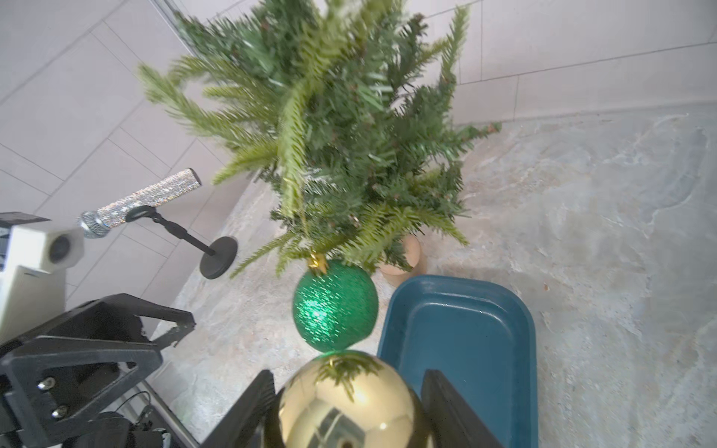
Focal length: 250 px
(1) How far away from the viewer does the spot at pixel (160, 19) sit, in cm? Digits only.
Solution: 60.7
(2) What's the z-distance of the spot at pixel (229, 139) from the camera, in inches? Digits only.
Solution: 6.9
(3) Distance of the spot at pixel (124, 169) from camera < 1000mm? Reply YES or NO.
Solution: YES
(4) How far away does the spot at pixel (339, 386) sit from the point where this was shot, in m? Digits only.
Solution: 0.080
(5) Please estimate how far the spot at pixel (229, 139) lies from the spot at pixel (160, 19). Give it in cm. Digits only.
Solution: 71.4
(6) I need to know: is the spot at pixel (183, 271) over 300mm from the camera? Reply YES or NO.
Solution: YES
